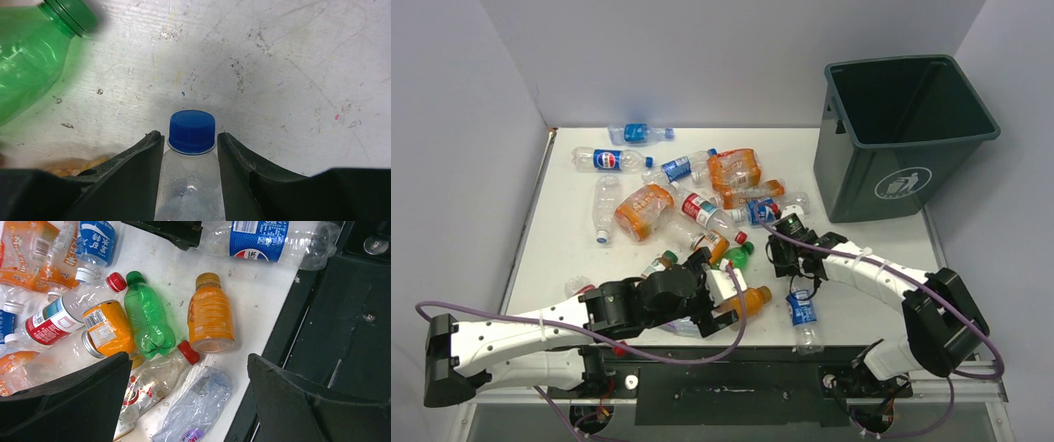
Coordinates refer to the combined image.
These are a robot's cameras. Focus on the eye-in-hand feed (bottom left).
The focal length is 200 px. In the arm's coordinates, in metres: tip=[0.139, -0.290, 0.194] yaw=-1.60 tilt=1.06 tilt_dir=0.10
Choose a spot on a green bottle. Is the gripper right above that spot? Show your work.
Green bottle: pixel (148, 317)
Going straight down, the gripper lands at: (217, 361)
Offset right in the image ≈ -0.094 m
Offset up in the image ≈ 0.064 m
Image right, in the arm's axes = (cos(yaw), sin(yaw)) = (cos(-1.60), sin(-1.60)) = (-0.029, -1.000)
Image up, in the arm's axes = (-sin(yaw), cos(yaw)) = (1.000, -0.029)
Move = offset right × image right + offset up × image up = -0.094 × (-0.029, -1.000) + 0.064 × (1.000, -0.029) = (0.067, 0.092) m
New position = tip + move = (0.139, -0.290) + (0.067, 0.092) = (0.206, -0.198) m
Length of the move = √(0.067² + 0.092²) = 0.114 m
Lined up (within 0.02 m)? 0.114 ≥ 0.02, so no
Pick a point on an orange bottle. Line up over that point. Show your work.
Orange bottle: pixel (210, 313)
Going straight down, the gripper lands at: (217, 361)
Offset right in the image ≈ 0.001 m
Offset up in the image ≈ 0.063 m
Image right, in the arm's axes = (cos(yaw), sin(yaw)) = (cos(-1.60), sin(-1.60)) = (-0.029, -1.000)
Image up, in the arm's axes = (-sin(yaw), cos(yaw)) = (1.000, -0.029)
Move = offset right × image right + offset up × image up = 0.001 × (-0.029, -1.000) + 0.063 × (1.000, -0.029) = (0.063, -0.003) m
New position = tip + move = (0.139, -0.290) + (0.063, -0.003) = (0.202, -0.293) m
Length of the move = √(0.063² + (-0.003)²) = 0.063 m
Already lined up (within 0.02 m)? 0.063 ≥ 0.02, so no
